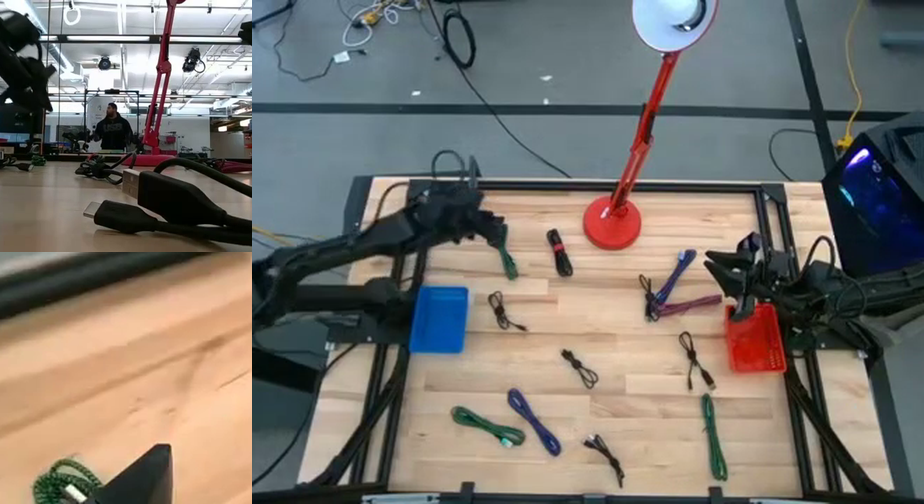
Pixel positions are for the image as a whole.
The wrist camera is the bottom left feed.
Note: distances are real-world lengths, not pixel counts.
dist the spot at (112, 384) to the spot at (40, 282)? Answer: ~7.8 centimeters
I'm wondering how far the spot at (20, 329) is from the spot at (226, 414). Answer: ~13.7 centimeters
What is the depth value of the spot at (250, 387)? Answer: ~26.6 centimeters
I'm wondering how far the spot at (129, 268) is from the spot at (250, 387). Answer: ~11.3 centimeters
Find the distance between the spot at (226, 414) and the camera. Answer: ~25.6 centimeters
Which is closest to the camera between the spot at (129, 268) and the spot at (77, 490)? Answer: the spot at (77, 490)
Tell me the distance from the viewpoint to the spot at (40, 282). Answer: ~27.7 centimeters
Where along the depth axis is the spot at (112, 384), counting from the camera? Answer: ~26.2 centimeters
